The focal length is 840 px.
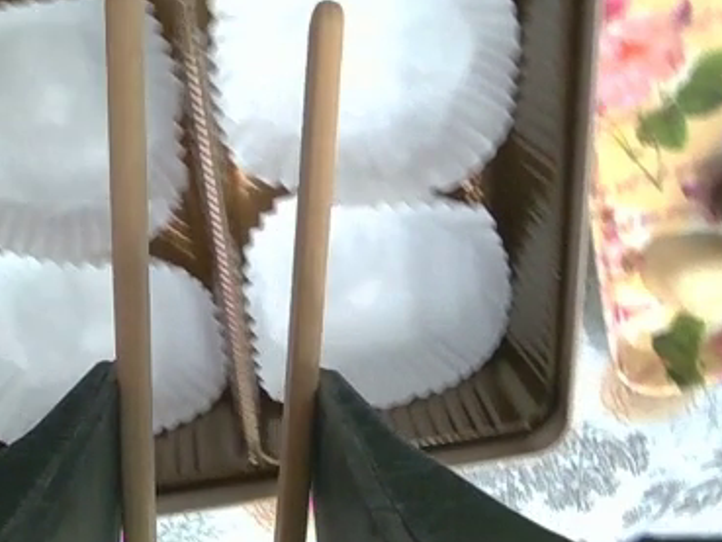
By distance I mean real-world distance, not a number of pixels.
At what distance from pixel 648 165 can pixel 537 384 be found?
83mm

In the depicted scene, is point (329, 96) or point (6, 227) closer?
point (329, 96)

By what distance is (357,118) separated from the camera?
26.6cm

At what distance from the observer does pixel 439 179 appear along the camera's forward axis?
0.874ft

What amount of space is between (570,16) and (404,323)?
0.401ft

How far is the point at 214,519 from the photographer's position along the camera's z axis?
0.338 meters

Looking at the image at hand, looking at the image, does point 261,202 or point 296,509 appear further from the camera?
point 261,202

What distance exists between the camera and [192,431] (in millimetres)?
278

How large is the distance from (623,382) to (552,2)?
0.172 meters

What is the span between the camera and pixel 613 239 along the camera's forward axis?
0.308 meters

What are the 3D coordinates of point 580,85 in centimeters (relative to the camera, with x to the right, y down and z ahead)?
(5.4, -4.7, 22.4)

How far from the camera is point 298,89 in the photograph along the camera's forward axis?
25.8cm

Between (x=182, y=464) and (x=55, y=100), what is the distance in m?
0.122

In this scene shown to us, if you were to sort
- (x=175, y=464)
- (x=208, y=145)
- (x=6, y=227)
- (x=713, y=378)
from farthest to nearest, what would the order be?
(x=713, y=378) → (x=175, y=464) → (x=6, y=227) → (x=208, y=145)

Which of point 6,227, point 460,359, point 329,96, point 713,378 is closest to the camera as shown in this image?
point 329,96

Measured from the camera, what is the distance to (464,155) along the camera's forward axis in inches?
10.53

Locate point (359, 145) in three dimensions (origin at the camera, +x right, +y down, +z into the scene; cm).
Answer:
(-0.2, -3.9, 26.8)

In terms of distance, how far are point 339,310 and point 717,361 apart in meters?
0.142

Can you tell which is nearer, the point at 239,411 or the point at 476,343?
the point at 239,411

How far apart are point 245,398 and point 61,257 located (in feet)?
0.236

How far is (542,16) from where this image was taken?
231mm

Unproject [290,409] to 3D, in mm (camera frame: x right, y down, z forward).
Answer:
(-12, 22, 133)

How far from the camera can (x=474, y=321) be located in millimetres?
299
